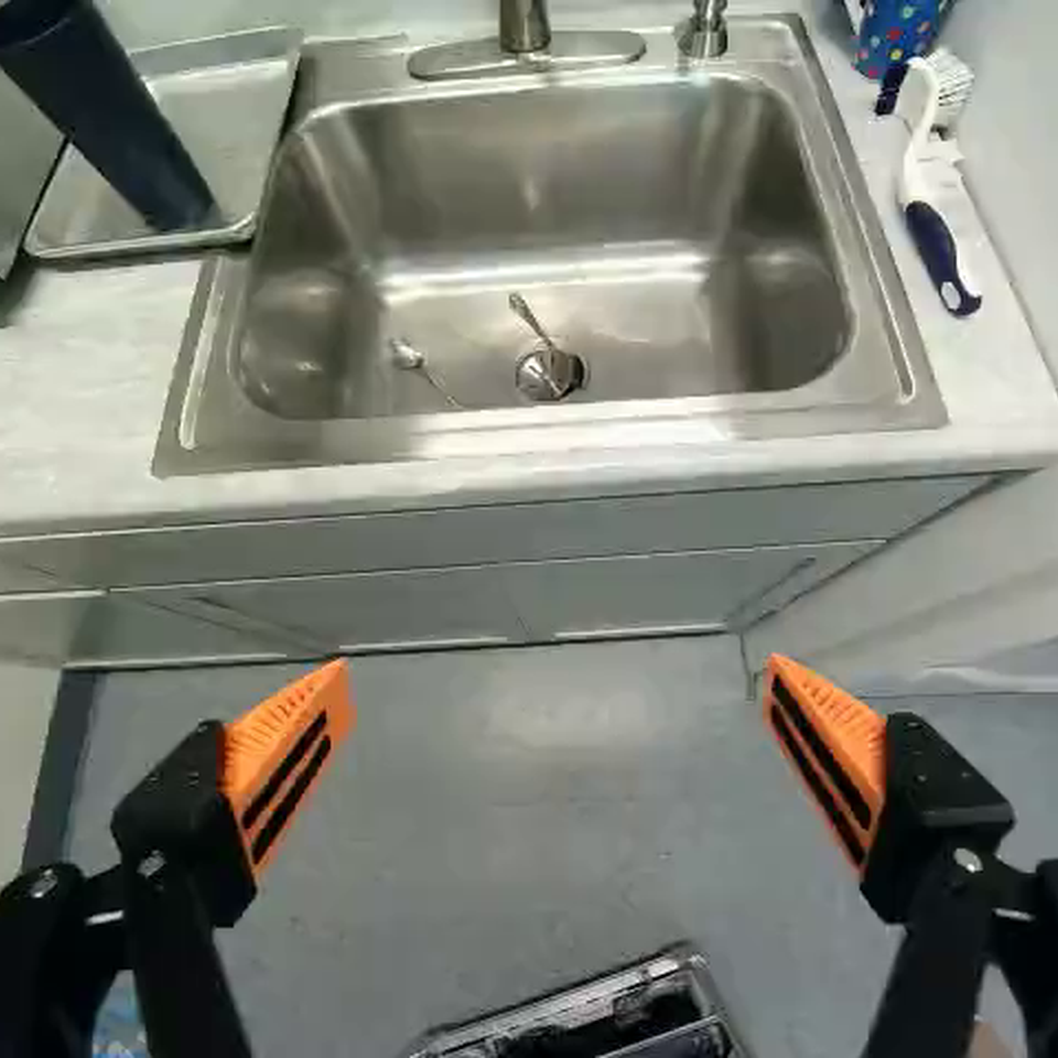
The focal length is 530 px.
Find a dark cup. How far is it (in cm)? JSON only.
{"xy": [56, 45], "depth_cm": 37.0}
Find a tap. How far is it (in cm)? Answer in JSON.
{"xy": [525, 31], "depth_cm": 54.5}
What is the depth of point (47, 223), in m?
0.497
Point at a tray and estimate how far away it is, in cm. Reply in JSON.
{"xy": [221, 89], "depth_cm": 58.9}
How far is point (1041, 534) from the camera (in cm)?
44.3
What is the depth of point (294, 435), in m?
0.440
